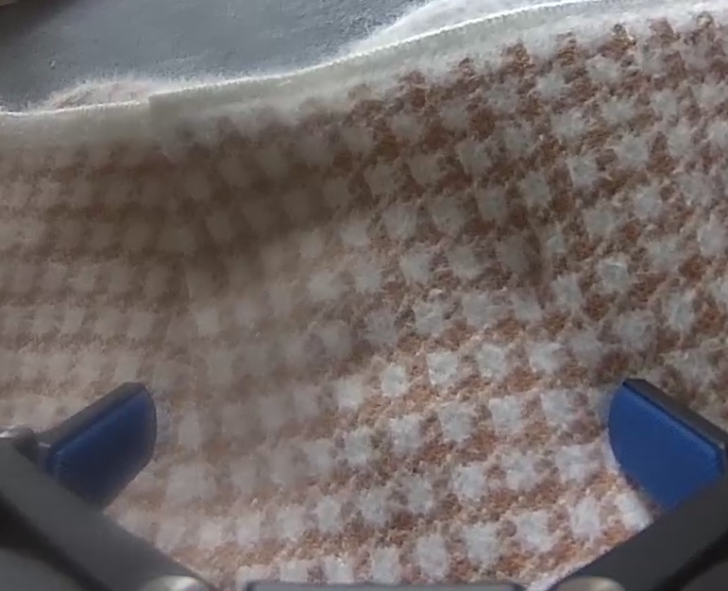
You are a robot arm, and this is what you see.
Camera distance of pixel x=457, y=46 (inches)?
Roughly 7.6 inches from the viewpoint.
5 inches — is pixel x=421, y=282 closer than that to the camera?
no
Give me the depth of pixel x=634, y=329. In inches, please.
Approximately 6.6 inches.
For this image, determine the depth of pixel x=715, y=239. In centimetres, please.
I'd estimate 16.7 centimetres.
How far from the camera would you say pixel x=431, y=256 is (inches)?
Roughly 7.4 inches.
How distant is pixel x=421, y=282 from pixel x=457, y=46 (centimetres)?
The distance is about 7.0 centimetres.
